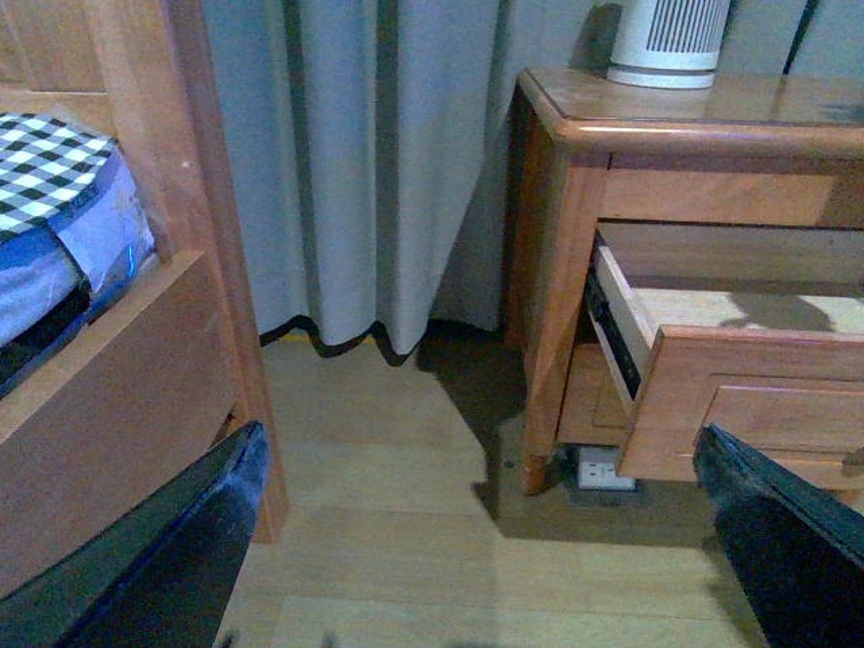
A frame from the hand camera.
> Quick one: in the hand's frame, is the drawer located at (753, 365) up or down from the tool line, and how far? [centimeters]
12.5 centimeters down
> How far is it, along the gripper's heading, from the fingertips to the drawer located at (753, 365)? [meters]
approximately 0.215 meters
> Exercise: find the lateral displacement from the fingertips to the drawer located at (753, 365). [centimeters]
20.3 centimeters right
